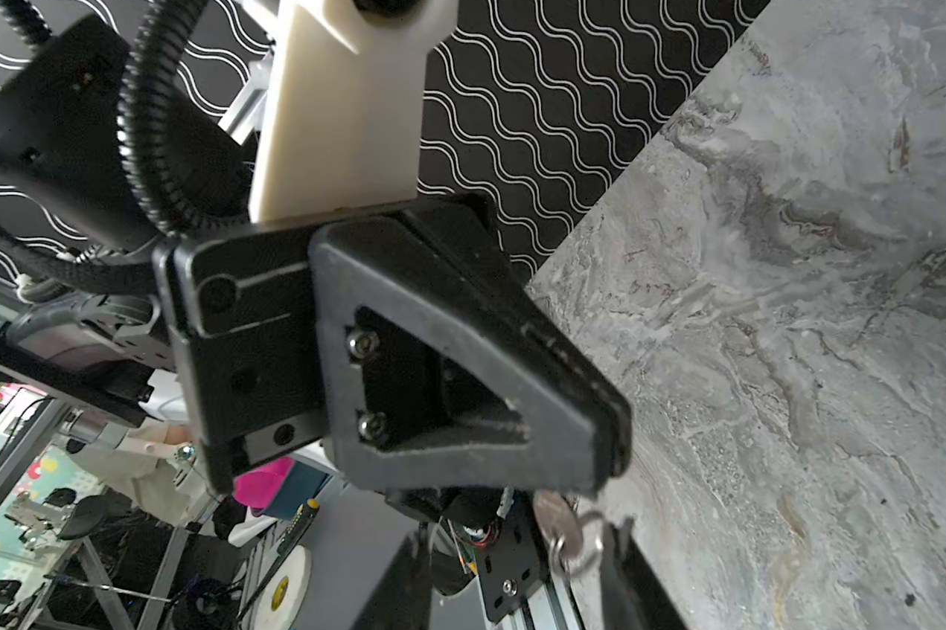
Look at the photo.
Operator: In this image, is the ringed key located at (x=556, y=525) less than 60 centimetres from the tips of the fingers?
Robot: Yes.
